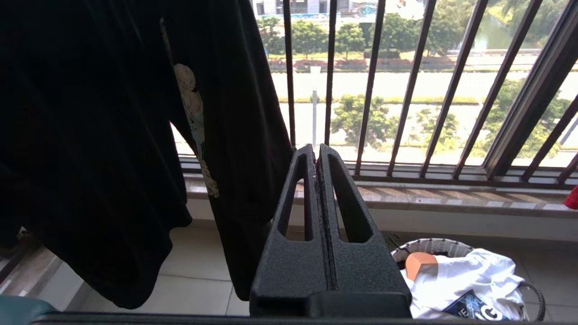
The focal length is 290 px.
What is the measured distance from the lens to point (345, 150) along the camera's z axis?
1260mm

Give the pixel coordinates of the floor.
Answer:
(199, 279)
